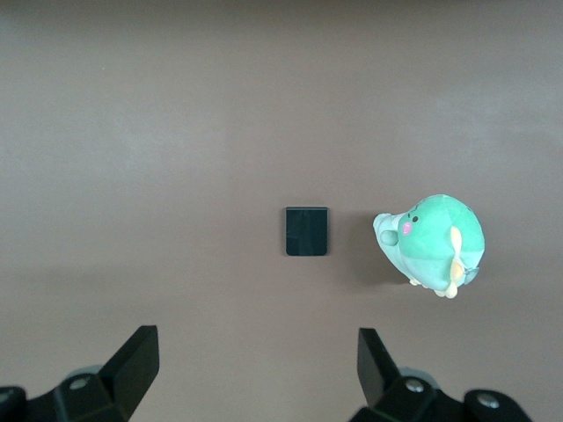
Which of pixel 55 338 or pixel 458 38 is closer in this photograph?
pixel 458 38

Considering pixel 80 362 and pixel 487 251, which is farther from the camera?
pixel 80 362

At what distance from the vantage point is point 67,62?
593 millimetres

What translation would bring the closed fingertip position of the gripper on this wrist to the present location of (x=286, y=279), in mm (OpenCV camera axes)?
(16, 60, 447)

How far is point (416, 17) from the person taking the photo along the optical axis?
56.2 centimetres

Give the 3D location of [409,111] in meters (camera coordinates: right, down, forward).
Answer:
(0.214, -0.172, 0.576)

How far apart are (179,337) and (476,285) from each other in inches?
21.48

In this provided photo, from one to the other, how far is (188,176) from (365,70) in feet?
1.162

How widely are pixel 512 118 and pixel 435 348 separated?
423 millimetres

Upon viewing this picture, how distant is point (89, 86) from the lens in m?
0.595

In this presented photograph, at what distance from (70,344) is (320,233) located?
516 mm

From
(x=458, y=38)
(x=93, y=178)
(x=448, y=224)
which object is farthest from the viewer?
(x=93, y=178)

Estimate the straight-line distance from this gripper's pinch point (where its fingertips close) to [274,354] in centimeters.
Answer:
50.3

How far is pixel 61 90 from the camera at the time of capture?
59.8cm

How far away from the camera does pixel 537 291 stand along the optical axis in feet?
1.948

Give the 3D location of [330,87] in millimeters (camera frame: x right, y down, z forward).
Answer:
(79, -213, 578)

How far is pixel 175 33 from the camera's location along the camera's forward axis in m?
0.581

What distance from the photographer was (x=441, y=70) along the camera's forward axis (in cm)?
56.8

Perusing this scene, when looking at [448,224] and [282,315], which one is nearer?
[448,224]

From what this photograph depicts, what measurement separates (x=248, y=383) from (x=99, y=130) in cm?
53.5

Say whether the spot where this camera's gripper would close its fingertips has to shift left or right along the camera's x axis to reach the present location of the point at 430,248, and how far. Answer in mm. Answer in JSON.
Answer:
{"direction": "right", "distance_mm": 192}

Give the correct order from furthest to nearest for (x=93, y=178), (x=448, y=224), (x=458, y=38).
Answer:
1. (x=93, y=178)
2. (x=458, y=38)
3. (x=448, y=224)

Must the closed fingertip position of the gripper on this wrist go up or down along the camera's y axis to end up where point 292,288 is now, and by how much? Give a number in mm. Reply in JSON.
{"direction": "down", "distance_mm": 78}

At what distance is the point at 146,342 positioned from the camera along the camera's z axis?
0.450 feet

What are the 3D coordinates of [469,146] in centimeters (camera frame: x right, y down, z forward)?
(31.7, -11.3, 57.7)

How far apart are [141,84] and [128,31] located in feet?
0.306

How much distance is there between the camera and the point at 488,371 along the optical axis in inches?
24.03
